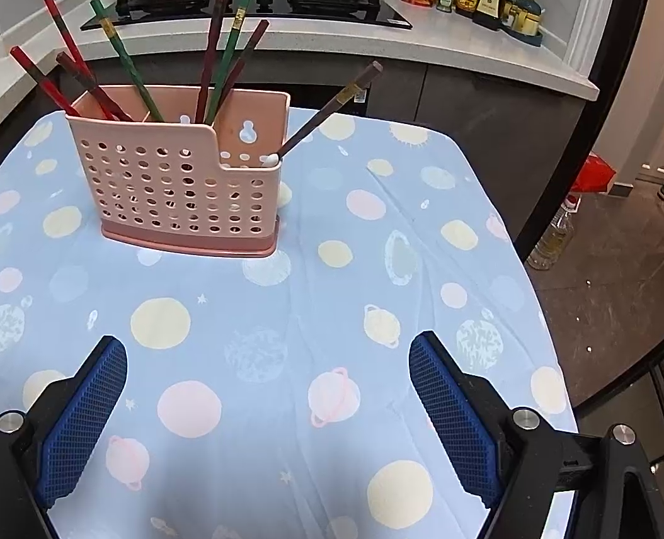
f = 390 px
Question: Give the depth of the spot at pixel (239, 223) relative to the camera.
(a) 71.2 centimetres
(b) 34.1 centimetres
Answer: b

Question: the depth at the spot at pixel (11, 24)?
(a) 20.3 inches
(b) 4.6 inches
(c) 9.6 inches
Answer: a

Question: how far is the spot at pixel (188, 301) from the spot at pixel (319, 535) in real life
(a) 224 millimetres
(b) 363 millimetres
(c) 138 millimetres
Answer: a

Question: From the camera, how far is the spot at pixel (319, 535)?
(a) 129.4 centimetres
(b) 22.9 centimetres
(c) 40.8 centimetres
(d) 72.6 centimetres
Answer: b

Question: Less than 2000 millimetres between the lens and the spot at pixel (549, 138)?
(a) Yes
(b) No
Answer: a

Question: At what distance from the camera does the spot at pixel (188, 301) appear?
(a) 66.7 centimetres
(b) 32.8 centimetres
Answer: b

